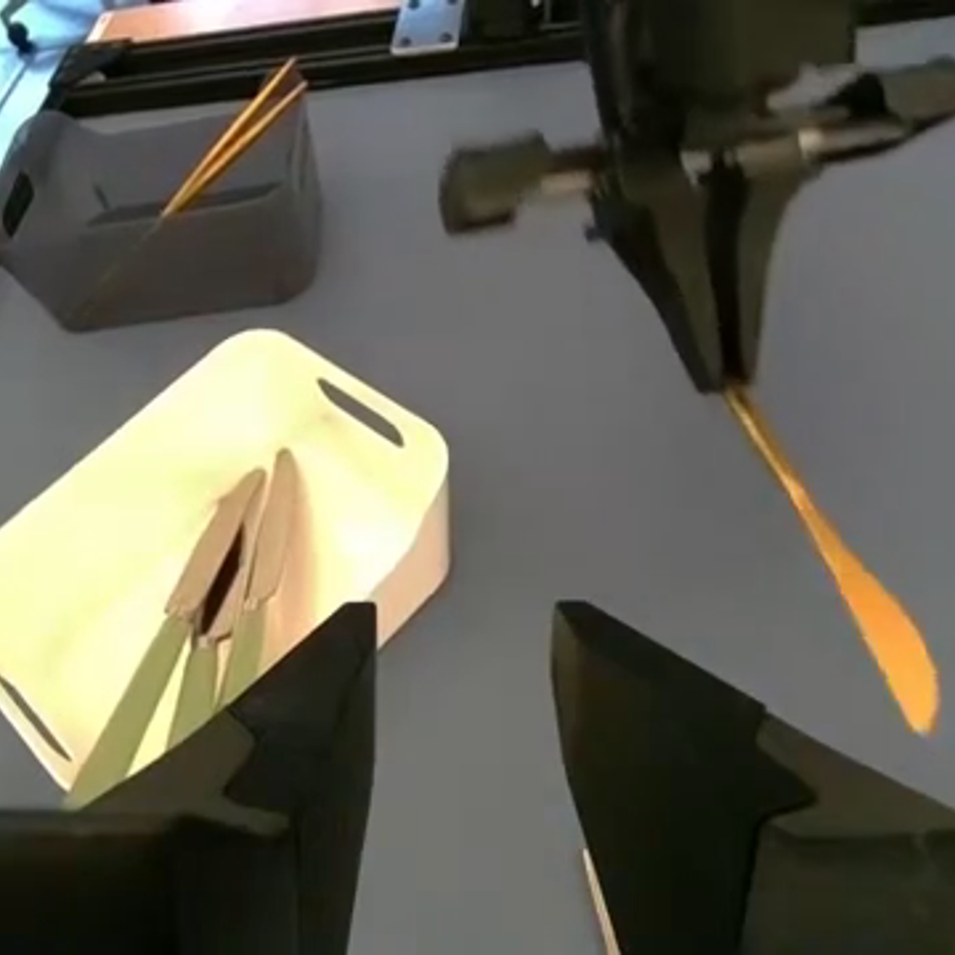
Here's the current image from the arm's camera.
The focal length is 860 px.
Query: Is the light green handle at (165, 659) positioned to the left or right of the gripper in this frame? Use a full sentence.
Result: The light green handle at (165, 659) lies to the gripper's left.
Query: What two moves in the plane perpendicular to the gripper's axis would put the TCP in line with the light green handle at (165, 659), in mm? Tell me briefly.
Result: Go 96 millimeters left and 124 millimeters down.
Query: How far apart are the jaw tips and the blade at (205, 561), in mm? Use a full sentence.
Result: The blade at (205, 561) is located 300 millimeters from the end effector's fingertips.
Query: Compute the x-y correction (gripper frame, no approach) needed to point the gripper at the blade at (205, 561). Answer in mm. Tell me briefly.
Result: The gripper should go 92 millimeters left and 111 millimeters down.
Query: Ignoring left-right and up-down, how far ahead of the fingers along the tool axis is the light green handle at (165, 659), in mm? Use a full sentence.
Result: Depth-wise, along the approach, the light green handle at (165, 659) lies in front of the fingers by 199 millimeters.
